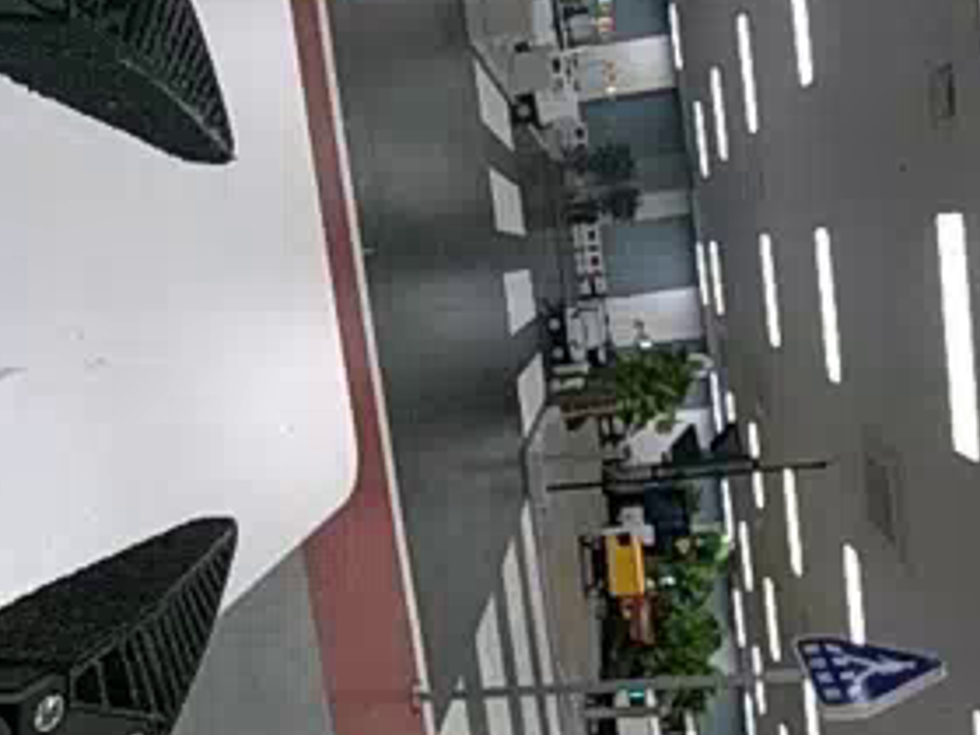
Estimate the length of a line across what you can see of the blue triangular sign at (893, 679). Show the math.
True span ≈ 45.6 cm
Endpoints: (810, 679), (943, 679)
Apparent span = 943 - 810 = 133 px
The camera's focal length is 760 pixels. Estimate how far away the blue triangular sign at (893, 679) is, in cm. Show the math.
Distance = focal length · true span / apparent span = 760 · 45.6 / 133 = 260.6 cm
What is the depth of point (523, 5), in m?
6.901
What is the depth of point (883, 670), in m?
2.744
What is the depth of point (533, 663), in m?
5.612
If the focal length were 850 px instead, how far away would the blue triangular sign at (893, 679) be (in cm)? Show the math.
Distance = focal length · true span / apparent span = 850 · 45.6 / 133 = 291.4 cm
